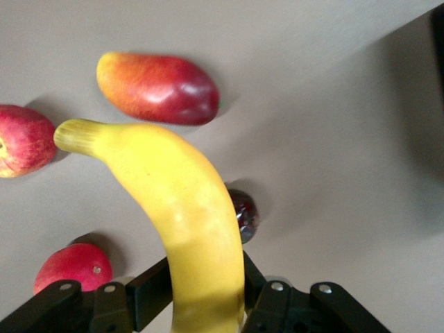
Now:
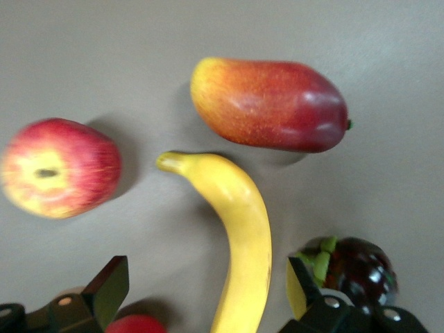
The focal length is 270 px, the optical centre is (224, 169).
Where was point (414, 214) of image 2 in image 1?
[290, 171]
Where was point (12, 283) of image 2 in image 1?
out of view
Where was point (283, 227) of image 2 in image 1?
hidden
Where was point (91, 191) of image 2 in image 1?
[26, 159]
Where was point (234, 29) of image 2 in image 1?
[136, 21]
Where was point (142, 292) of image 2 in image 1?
[87, 228]
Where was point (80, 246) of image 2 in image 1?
[39, 196]
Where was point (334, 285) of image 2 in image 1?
hidden
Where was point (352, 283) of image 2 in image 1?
hidden
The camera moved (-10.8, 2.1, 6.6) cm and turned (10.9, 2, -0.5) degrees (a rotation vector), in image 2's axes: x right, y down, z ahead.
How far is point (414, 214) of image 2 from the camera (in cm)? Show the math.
Same point in image 1: (290, 171)
Lens distortion: small
Corrected for the turn = (290, 171) rotated by (-10.9, -2, 0.5) degrees = (281, 223)
Shift in x = 281 - 414 = -133 px
Pixels from centre = 281 - 224 = 57 px
Depth = (focal length * move right - pixels from centre * move ahead) / shift = (270 * (-10.8) - 57 * 6.6) / (-133) = (-2916 - 376.2) / (-133) = -3292.2 / (-133) = 24.8 cm
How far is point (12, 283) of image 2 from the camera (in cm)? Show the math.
Same point in image 1: out of view, so can't triangulate
Depth by eye: about 23.9 cm
